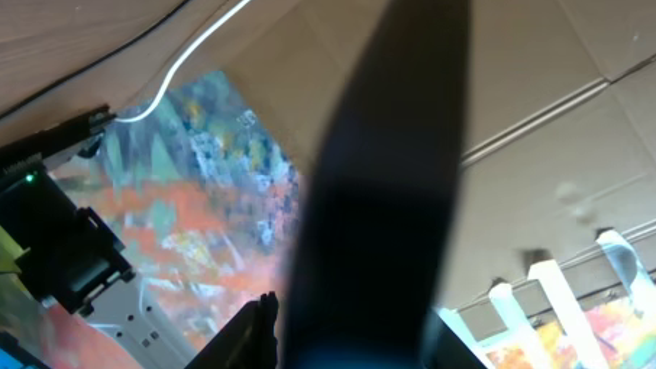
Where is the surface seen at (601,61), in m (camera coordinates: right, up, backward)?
(0.478, 0.215, -0.788)

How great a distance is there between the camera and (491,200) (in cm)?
95.4

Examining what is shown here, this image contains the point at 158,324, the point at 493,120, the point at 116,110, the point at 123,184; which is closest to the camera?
the point at 158,324

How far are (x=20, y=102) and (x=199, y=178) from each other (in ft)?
2.527

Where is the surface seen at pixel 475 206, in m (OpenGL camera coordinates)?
(0.308, -0.044, -0.970)

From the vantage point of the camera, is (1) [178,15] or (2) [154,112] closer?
(1) [178,15]

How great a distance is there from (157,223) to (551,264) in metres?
0.948

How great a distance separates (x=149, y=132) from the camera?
1130 millimetres

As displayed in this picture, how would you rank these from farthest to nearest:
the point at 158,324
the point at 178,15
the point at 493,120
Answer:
the point at 493,120 → the point at 158,324 → the point at 178,15

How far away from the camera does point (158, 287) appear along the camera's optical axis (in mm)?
1338

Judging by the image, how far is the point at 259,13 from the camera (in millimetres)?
719

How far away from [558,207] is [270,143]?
62.1 centimetres

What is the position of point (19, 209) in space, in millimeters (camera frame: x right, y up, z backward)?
(-297, -23, -464)

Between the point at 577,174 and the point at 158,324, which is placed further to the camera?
the point at 577,174

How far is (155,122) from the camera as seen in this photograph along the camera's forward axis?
3.658ft

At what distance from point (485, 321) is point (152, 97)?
860mm

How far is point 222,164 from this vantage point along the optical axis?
1117 millimetres

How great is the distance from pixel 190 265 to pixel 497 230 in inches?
30.85

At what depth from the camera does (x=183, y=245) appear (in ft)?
4.100

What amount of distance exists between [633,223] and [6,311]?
5.803ft

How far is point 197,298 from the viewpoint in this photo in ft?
4.322

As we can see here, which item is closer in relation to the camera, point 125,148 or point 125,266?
point 125,266

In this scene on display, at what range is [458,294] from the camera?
107.8 centimetres
